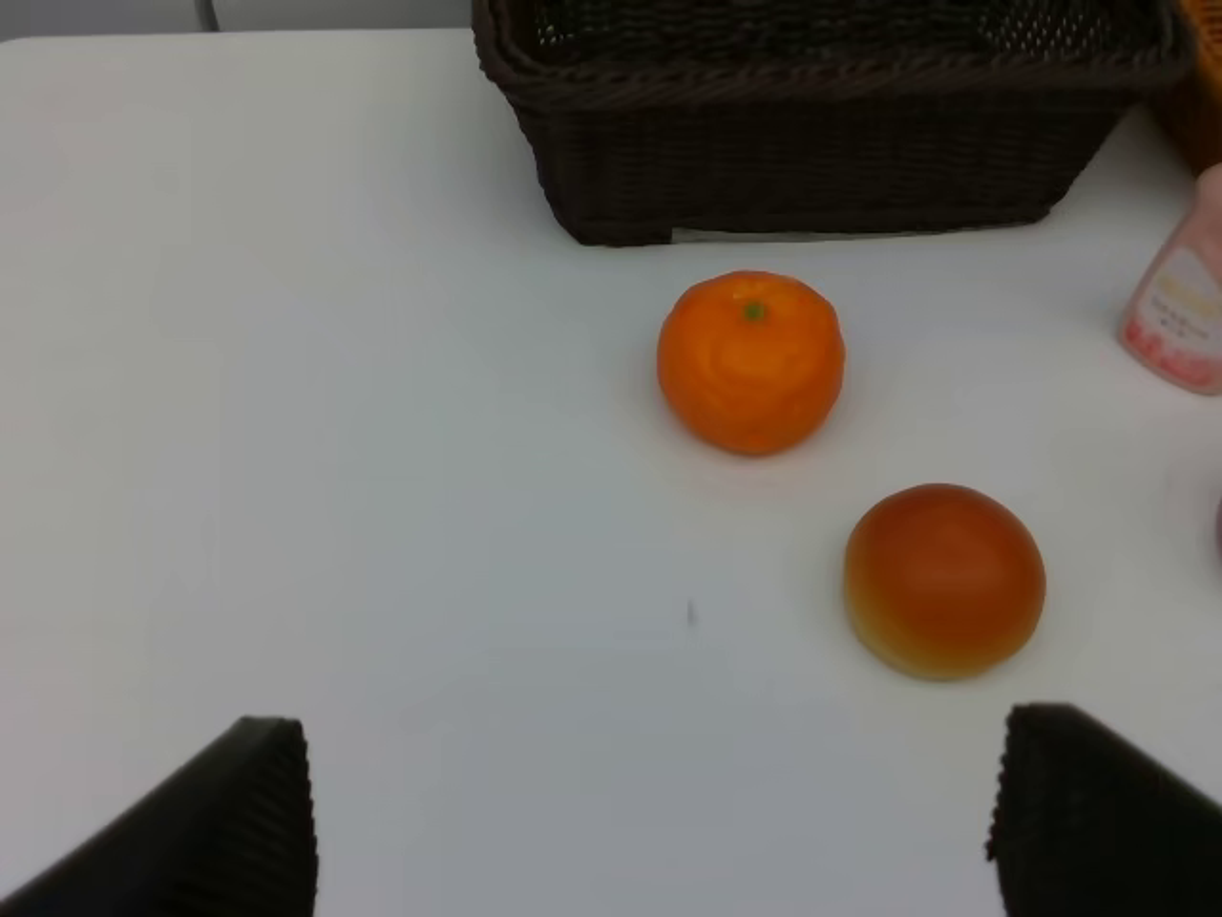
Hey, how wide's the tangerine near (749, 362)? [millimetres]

68 millimetres.

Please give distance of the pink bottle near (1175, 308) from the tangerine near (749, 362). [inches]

6.5 inches.

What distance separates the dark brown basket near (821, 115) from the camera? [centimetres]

44.3 centimetres.

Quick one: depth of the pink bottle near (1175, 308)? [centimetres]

43.7 centimetres.

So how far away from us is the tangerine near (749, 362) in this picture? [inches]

16.2 inches.

